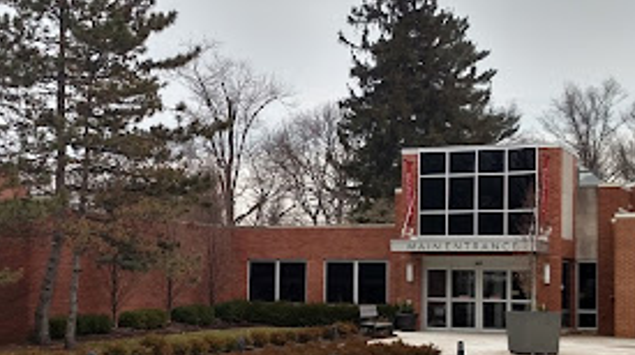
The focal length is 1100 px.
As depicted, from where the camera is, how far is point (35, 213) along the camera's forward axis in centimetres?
2374

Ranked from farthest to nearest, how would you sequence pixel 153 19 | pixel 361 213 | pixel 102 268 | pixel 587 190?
1. pixel 361 213
2. pixel 587 190
3. pixel 102 268
4. pixel 153 19

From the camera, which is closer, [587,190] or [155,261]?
[155,261]

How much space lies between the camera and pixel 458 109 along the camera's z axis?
185 feet

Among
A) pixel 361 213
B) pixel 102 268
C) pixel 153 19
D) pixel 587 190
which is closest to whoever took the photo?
pixel 153 19

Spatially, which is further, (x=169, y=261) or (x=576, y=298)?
(x=576, y=298)

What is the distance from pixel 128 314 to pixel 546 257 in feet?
44.3

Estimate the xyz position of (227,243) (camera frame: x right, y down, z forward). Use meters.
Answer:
(-3.42, 2.50, 41.66)

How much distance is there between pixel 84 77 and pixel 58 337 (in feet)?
23.9

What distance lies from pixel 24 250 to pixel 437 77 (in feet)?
105

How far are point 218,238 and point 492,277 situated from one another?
10072mm

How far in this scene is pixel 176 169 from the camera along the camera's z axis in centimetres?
2885

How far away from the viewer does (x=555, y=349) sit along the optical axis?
88.4ft

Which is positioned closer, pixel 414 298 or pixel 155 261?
pixel 155 261

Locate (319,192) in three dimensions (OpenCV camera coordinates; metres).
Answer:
(0.08, 0.88, 63.91)

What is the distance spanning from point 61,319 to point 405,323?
40.9 ft

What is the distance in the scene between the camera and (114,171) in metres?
28.3

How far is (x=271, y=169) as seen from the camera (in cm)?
6384

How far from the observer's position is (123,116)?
92.2ft

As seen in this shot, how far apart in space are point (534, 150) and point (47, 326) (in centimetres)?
1707

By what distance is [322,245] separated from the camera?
41.6 m

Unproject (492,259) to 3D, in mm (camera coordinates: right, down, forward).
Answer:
(5839, 2780, 37877)

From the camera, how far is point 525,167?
37.0 meters
